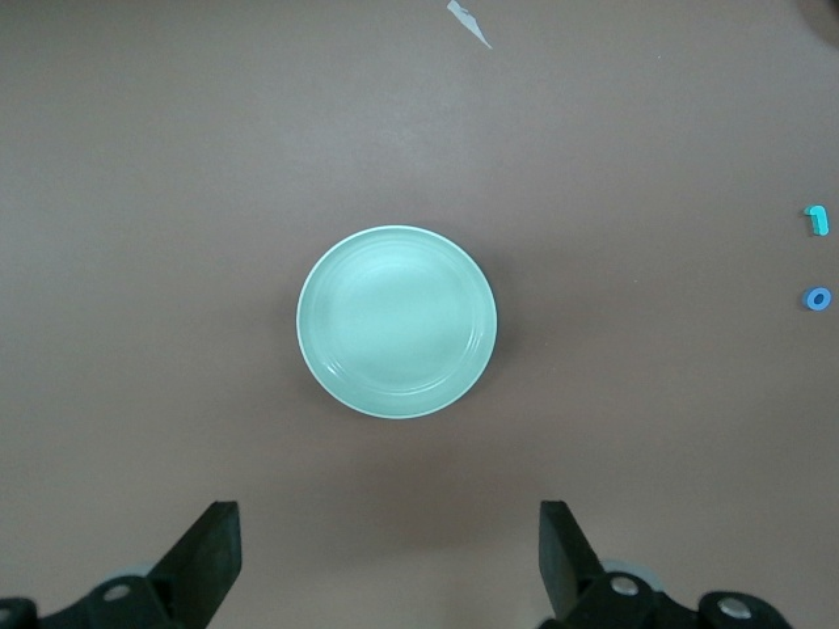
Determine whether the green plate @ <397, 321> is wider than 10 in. No
